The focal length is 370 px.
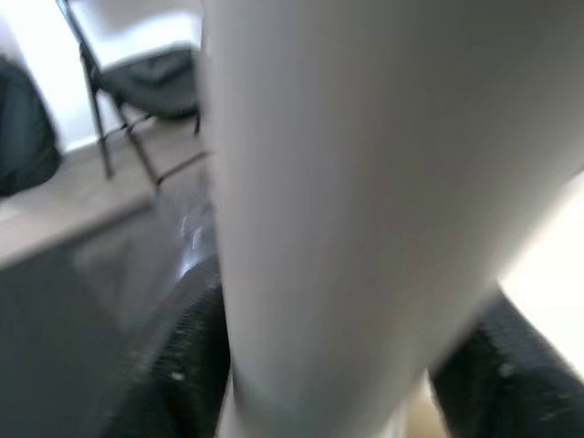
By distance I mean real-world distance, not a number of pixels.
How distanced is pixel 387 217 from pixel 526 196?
0.066 ft

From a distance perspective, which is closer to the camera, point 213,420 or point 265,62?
point 265,62

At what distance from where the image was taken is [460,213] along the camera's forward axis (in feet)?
0.17

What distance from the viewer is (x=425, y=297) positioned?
2.39 inches

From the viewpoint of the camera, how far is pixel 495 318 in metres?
0.07

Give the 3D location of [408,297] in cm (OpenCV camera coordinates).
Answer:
(1.9, 1.4, 6.0)

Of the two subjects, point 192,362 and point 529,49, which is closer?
point 529,49

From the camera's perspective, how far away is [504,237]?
56 millimetres

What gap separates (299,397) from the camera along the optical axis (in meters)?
0.06

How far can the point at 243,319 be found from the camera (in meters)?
0.06

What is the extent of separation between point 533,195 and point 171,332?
0.195 ft

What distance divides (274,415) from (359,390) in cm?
1.8

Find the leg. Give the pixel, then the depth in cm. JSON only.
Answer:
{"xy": [356, 202], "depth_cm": 4.9}

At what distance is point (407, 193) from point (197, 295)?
0.04 metres

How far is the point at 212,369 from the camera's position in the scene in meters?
0.07

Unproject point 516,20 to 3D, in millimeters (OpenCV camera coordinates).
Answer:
(22, -19, 37)

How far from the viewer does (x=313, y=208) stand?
5.1cm
